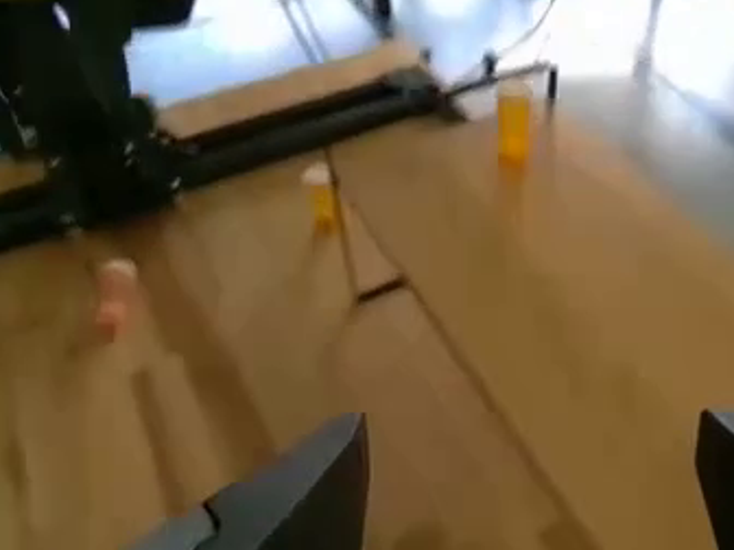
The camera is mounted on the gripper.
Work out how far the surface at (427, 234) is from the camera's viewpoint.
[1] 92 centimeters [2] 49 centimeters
[2]
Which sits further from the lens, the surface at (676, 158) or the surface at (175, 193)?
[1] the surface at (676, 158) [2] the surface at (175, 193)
[1]
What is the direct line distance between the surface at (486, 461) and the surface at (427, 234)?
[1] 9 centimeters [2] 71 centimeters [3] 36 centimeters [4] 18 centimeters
[4]
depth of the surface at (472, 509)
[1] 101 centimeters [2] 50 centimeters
[2]
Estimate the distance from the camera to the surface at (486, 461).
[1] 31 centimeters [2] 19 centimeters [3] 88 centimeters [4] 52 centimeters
[4]
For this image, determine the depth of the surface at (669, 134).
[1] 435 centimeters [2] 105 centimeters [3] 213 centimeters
[3]
